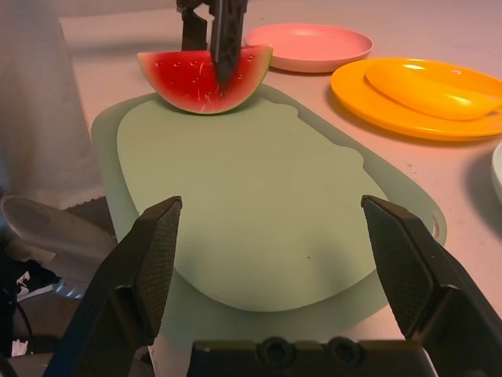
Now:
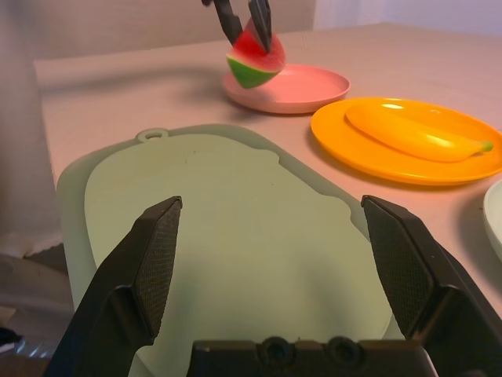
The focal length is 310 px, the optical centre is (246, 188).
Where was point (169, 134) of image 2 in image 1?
hidden
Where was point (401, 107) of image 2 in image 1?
[422, 68]
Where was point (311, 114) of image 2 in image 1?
[331, 73]
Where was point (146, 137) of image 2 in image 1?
hidden
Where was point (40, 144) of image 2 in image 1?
[64, 104]
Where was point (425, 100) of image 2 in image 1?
[448, 62]
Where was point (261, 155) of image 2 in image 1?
[281, 110]
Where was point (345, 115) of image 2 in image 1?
[365, 76]
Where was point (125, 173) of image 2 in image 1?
[154, 123]
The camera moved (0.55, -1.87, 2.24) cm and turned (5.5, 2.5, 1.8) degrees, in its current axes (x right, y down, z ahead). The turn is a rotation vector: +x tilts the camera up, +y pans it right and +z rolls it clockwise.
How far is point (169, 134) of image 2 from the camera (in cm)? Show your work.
Same point in image 1: hidden, so can't triangulate
Estimated depth ≈ 36.5 cm
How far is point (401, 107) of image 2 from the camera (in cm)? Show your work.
Same point in image 1: (422, 68)
Lens distortion: small
With the camera's turn undone = (422, 68) rotated by (-5.5, -2.5, -1.8) degrees = (396, 98)
Shift in y = 98 − 107 = -9 px, too small to triangulate
Estimated depth ≈ 40.6 cm
